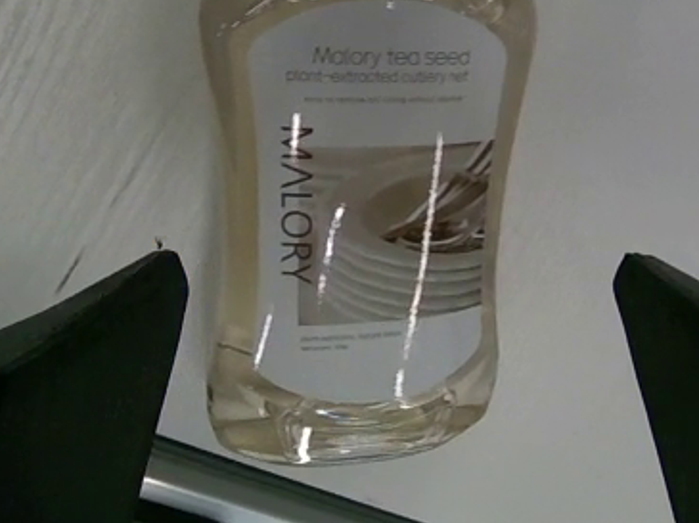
forward reach from the jaw tips to the beige bottle seen at 370,25:
6.3 cm
the beige bottle seen at 370,25 offset from gripper (L/R):
0.9 cm left
